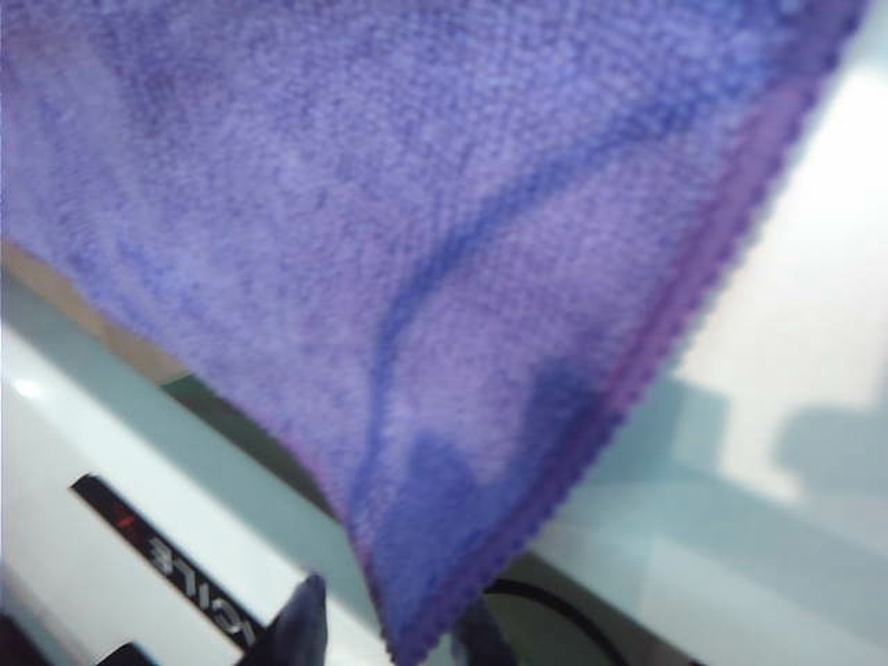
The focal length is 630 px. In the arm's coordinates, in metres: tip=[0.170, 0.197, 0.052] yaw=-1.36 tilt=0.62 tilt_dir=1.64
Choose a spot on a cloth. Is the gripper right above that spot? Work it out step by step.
Cloth: pixel (348, 208)
Where the gripper would land: (432, 538)
Gap right in the picture ≈ -0.020 m
Gap up in the picture ≈ 0.049 m
Picture right, in the arm's axes = (cos(yaw), sin(yaw)) = (cos(-1.36), sin(-1.36)) = (0.209, -0.978)
Picture up, in the arm's axes = (-sin(yaw), cos(yaw)) = (0.978, 0.209)
Move = gap right · picture right + gap up · picture up = -0.020 · (0.209, -0.978) + 0.049 · (0.978, 0.209) = (0.044, 0.030) m
Goal = tip + move = (0.170, 0.197) + (0.044, 0.030) = (0.214, 0.227) m
Distance to move = √(0.044² + 0.030²) = 0.053 m
Lined up (within 0.02 m)? 0.053 ≥ 0.02, so no
